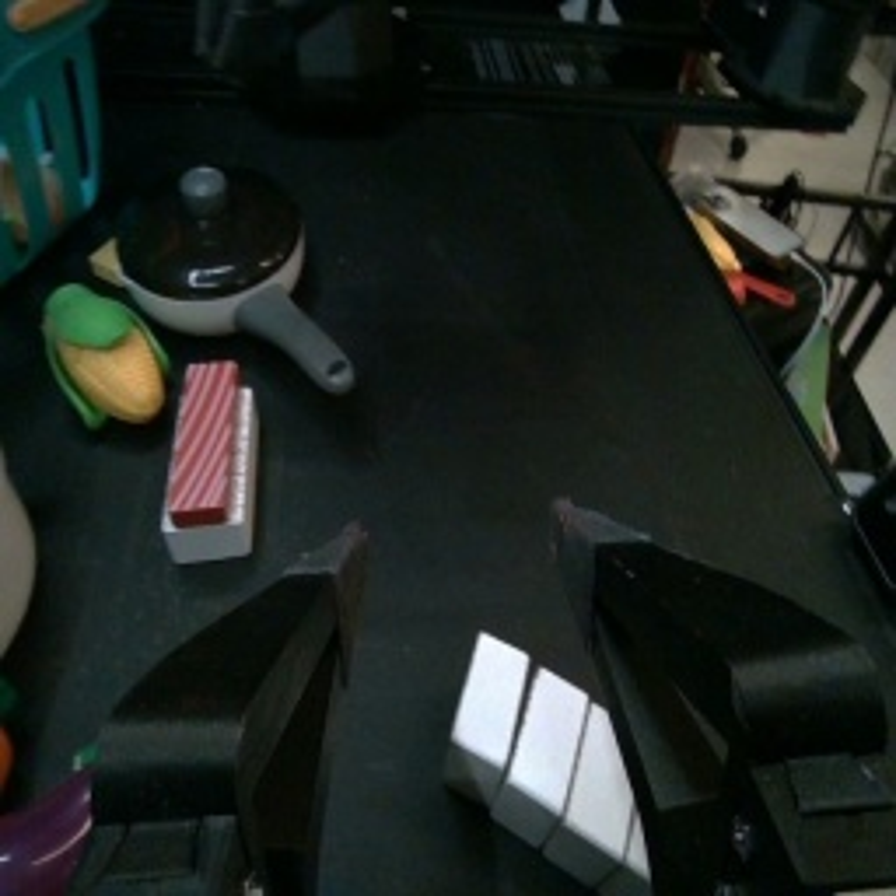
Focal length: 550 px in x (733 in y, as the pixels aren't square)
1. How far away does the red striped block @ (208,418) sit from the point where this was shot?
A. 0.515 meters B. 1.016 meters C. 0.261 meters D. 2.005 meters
C.
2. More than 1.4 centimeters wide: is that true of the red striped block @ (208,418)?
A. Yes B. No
A.
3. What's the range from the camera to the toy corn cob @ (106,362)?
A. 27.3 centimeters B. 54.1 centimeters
A.
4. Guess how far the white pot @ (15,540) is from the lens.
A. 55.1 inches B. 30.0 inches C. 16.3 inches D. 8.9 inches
D.
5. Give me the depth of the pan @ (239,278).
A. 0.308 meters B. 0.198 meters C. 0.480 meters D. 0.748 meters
A.
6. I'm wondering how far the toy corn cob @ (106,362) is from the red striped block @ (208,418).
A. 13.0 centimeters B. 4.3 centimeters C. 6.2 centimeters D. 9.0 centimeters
C.
